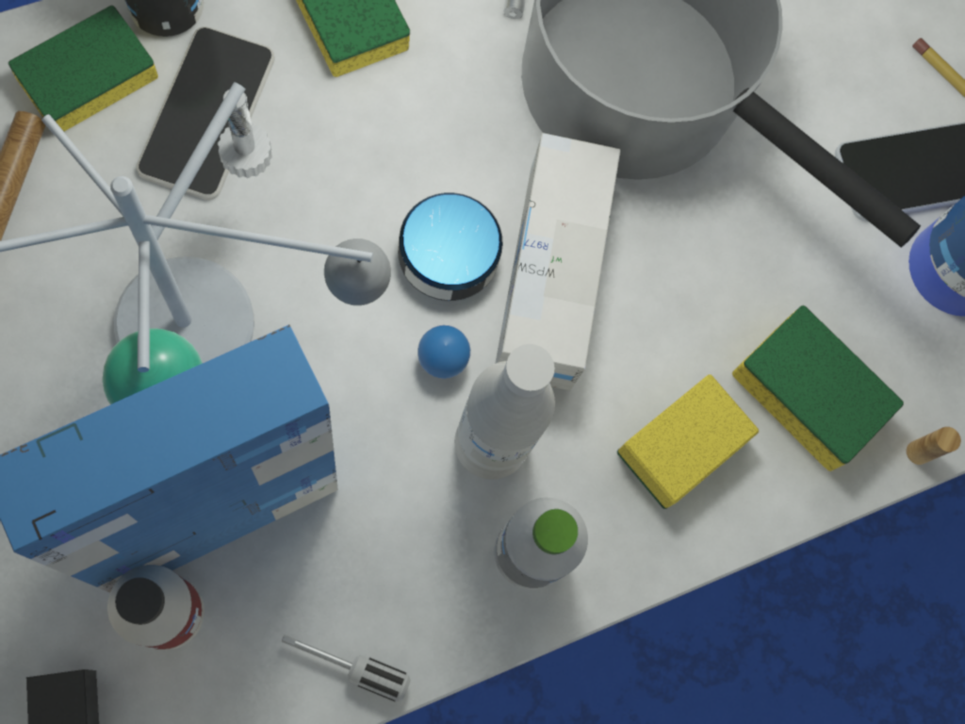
The screwdriver @ (364, 671) appears at a camera distance of 89.3 centimeters.
From the viewpoint of this photo, the bottle @ (155, 608) is 79.1 centimeters away.
From where the picture was taken, the can @ (449, 246) is about 97.4 centimeters away.
The z-distance from the camera to the cylinder @ (933, 445) is 95.6 centimeters.
In camera coordinates, the surface at (568, 139) has a depth of 97.2 centimeters.
A string stretched from the bottle @ (155, 608) to the surface at (355, 247) would measure 27.2 centimeters.
